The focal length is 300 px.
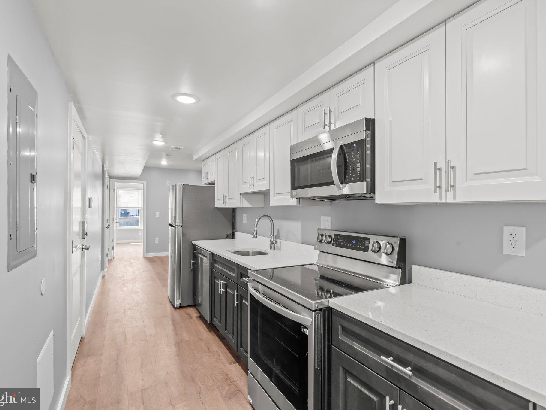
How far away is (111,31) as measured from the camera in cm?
163

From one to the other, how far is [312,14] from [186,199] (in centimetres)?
307

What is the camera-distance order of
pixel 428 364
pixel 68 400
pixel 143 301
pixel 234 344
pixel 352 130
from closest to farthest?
pixel 428 364 → pixel 352 130 → pixel 68 400 → pixel 234 344 → pixel 143 301

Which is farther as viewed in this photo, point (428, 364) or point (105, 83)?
point (105, 83)

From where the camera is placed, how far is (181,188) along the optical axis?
4.08 metres

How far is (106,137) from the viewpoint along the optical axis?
389 centimetres

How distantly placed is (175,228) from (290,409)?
3.01m

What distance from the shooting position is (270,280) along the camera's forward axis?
1.87 m

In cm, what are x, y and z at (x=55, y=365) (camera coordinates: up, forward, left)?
(-97, 187, 131)

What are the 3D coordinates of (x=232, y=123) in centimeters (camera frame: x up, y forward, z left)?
(88, 331, 43)

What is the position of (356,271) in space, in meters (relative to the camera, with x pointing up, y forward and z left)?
(-0.43, 1.95, -0.54)

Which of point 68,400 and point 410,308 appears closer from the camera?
point 410,308

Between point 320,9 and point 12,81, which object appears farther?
point 320,9

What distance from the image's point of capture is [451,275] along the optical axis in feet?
4.93

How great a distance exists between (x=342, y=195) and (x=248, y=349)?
4.36 feet

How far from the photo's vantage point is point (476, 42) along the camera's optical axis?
116 centimetres

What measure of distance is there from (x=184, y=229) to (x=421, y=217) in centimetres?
309

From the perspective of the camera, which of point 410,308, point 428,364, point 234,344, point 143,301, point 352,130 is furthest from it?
point 143,301

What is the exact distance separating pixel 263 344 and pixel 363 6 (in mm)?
1943

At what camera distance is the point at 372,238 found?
6.19 feet

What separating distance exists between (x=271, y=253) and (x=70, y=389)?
1.84 metres

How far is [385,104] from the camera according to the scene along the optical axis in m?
1.56

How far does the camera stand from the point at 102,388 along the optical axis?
2241 millimetres
